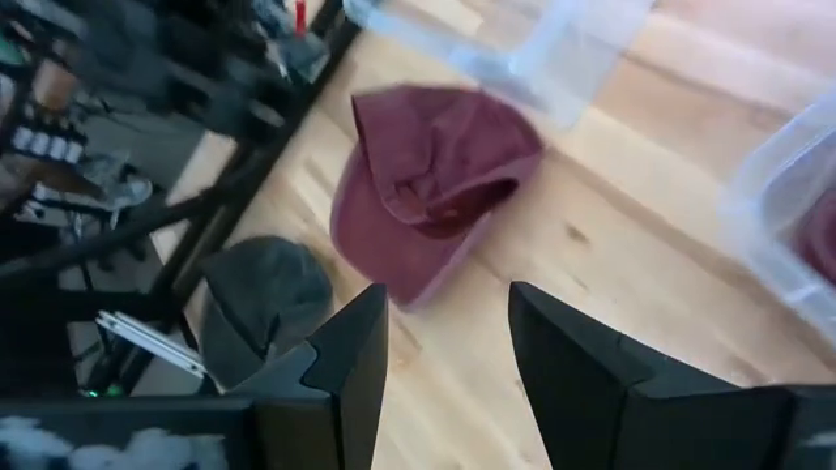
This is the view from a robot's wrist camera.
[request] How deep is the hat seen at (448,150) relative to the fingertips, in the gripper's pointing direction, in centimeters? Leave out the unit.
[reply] 31.2
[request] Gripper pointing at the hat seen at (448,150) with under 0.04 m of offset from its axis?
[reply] Yep
